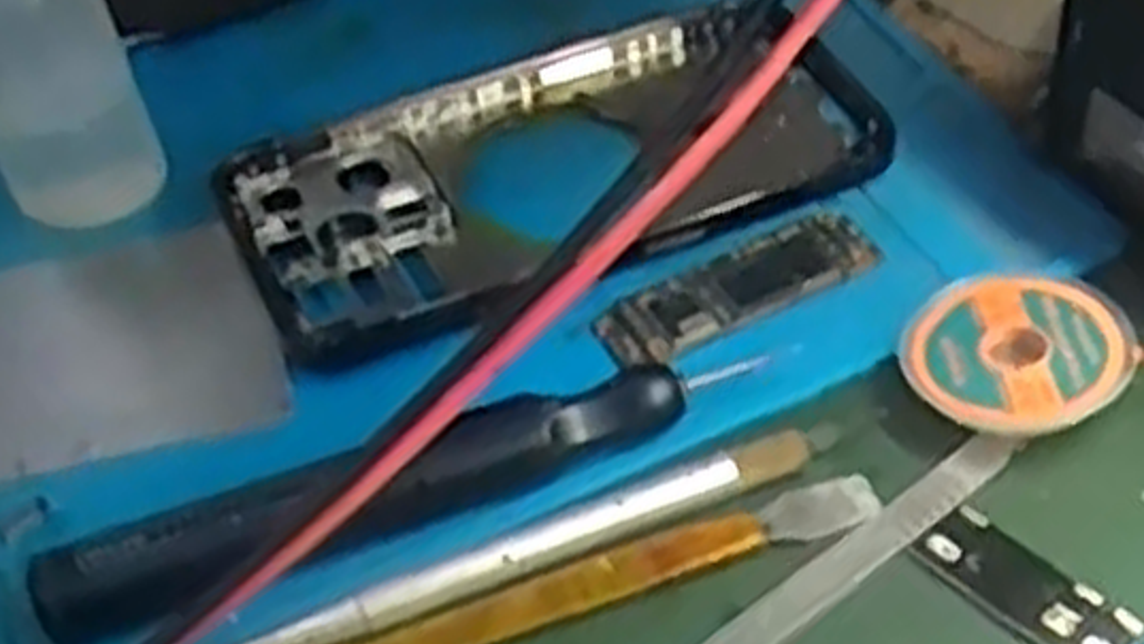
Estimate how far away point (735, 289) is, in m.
0.336
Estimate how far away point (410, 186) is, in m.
0.356
